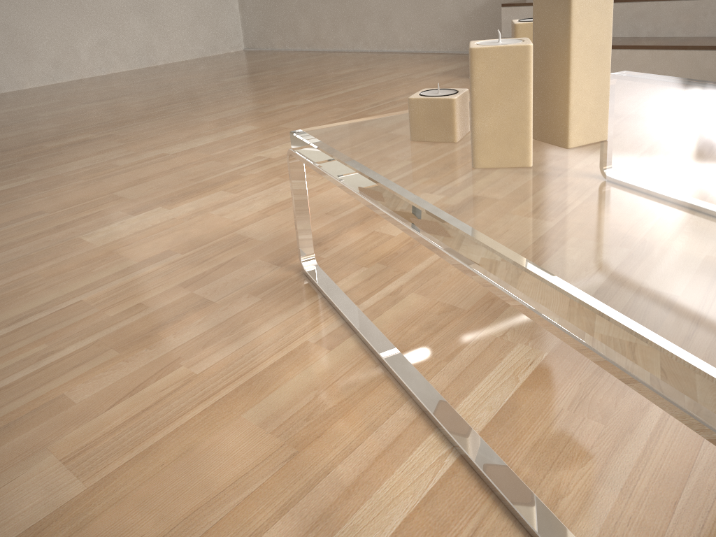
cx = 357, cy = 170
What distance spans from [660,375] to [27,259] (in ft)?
3.83

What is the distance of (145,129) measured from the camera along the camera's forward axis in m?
2.26

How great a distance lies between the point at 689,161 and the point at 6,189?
1.65 m

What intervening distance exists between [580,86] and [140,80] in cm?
326

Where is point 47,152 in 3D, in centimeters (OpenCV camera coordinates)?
(-103, -6, 203)

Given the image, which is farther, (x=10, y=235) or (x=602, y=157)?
(x=10, y=235)

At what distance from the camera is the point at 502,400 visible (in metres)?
0.69

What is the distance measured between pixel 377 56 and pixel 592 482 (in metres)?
3.33

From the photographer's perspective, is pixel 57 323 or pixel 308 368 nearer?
pixel 308 368

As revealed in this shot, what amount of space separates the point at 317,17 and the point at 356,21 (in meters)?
0.35

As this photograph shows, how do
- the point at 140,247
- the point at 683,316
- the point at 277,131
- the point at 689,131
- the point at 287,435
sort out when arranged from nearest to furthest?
the point at 683,316 < the point at 287,435 < the point at 689,131 < the point at 140,247 < the point at 277,131

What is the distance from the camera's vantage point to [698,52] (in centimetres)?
210

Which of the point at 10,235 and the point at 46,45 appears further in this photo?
the point at 46,45

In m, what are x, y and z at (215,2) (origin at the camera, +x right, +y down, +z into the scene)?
(-1.07, -1.25, 4.56)

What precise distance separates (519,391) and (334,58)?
3283 millimetres

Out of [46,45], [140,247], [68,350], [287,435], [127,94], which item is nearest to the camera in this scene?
[287,435]

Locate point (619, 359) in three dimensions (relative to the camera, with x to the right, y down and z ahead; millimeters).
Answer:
(165, 119, 385)

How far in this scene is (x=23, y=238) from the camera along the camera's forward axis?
1295 millimetres

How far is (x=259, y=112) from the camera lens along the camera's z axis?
239cm

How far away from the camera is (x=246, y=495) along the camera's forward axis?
59 cm

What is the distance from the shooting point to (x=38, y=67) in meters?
3.68

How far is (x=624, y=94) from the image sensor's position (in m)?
1.01

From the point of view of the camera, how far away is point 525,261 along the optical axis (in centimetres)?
47
